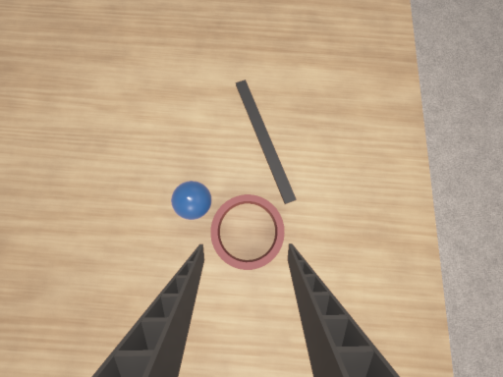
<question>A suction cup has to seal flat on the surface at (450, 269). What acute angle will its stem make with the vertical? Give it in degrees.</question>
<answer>0</answer>
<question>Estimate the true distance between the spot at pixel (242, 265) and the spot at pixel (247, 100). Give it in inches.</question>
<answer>9.5</answer>
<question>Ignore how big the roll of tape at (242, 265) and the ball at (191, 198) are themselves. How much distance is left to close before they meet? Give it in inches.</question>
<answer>0.4</answer>
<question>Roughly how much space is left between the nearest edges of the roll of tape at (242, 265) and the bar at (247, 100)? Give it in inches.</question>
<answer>0.7</answer>
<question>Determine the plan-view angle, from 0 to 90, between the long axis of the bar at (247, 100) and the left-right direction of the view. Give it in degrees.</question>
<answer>69</answer>
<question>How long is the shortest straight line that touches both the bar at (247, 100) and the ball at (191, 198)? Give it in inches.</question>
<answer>3.6</answer>
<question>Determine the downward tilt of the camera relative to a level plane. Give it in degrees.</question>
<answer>78</answer>
